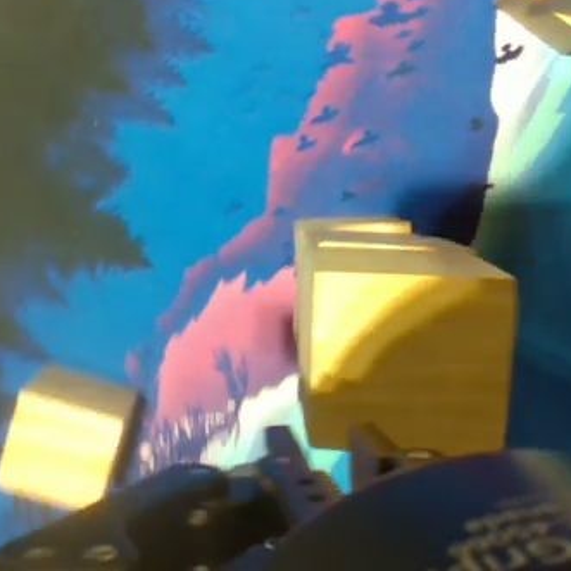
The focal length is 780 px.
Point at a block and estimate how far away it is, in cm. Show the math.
Pixel: (78, 414)
Opposite edges: (51, 504), (88, 378)
Apparent size = √((88 − 51)² + (504 − 378)²) = 131 px
Physical size ≈ 7.5 cm
Depth = focal length × physical size / apparent size = 780 × 7.5 / 131 = 44.7 cm
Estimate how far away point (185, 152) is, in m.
0.464
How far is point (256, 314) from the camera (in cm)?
47.6
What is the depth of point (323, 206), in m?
0.463
